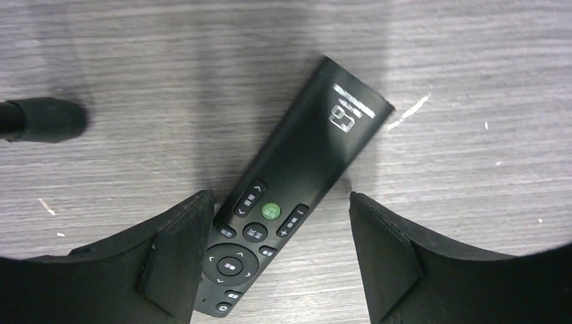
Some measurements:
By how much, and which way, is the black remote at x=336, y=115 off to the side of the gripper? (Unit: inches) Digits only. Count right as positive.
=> 1.0
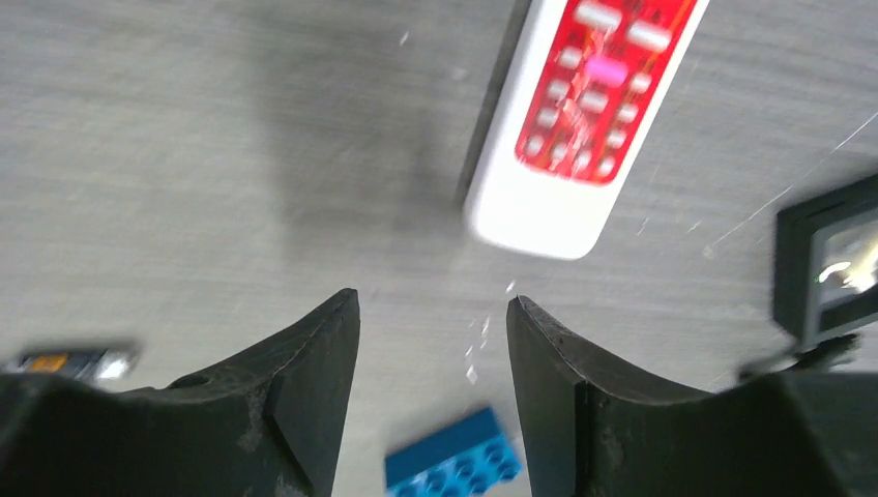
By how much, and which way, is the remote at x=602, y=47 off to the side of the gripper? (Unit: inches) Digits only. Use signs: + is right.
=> 2.1
